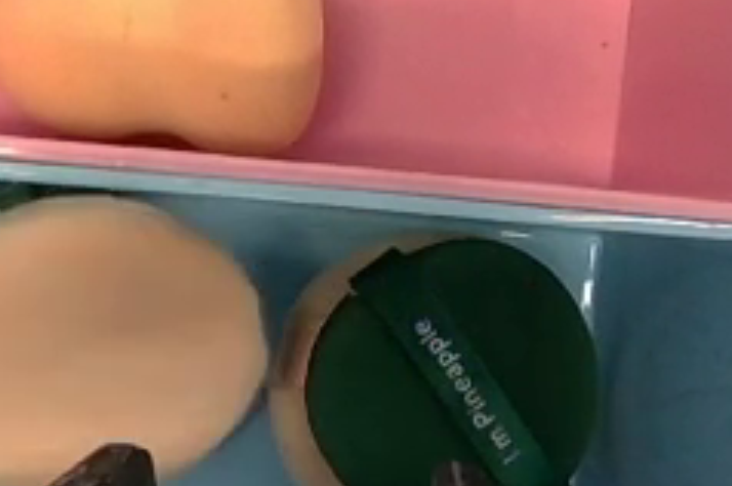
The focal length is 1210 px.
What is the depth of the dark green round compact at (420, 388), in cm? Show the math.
Physical span ≈ 5.2 cm
Opposite edges: (307, 405), (596, 362)
Apparent span = √((596 − 307)² + (405 − 362)²) = 292 px
Distance from the camera = focal length × physical span ÷ apparent span = 1210 × 5.2 ÷ 292 = 21.5 cm
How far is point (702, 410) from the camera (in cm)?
18.8
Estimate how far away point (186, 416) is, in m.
0.202
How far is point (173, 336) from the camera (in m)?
0.194
